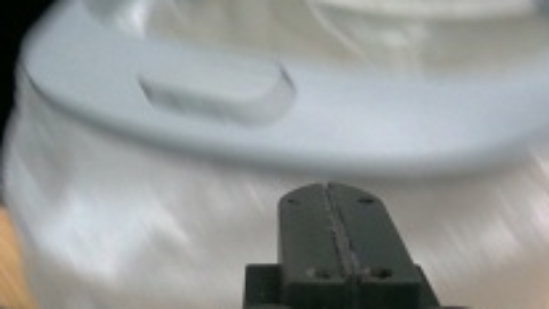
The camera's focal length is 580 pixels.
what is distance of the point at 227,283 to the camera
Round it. 14cm
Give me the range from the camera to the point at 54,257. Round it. 16cm
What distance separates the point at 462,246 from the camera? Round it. 14cm
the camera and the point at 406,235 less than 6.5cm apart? no
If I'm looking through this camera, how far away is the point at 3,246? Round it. 48cm
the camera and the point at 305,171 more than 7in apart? no
